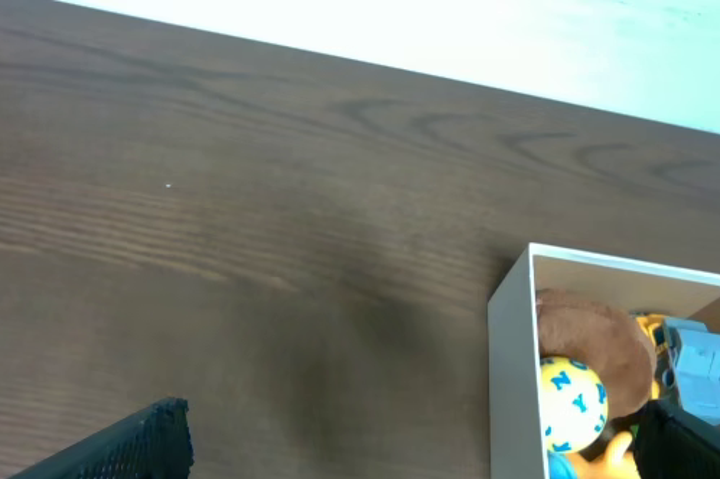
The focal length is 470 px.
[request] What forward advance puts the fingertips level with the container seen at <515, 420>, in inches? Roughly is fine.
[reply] roughly 7 inches
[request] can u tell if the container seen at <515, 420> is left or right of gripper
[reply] right
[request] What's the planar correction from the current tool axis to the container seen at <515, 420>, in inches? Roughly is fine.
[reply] right: 3 inches, down: 7 inches
